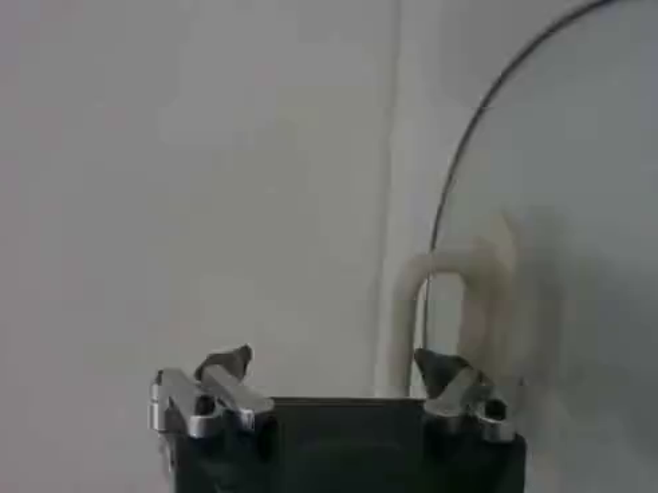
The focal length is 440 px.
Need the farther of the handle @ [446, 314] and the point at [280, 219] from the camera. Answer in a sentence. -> Of the handle @ [446, 314] and the point at [280, 219], the one farther from the camera is the point at [280, 219].
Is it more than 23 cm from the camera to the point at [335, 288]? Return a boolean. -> True
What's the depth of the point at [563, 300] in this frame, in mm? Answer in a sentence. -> The point at [563, 300] has a depth from the camera of 195 mm.
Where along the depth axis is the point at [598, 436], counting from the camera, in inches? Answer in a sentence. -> Relative to the camera, the point at [598, 436] sits at a depth of 6.8 in.
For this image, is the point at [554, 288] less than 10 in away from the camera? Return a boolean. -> True
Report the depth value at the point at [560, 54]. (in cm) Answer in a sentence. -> From where the picture was taken, the point at [560, 54] is about 19.5 cm away.
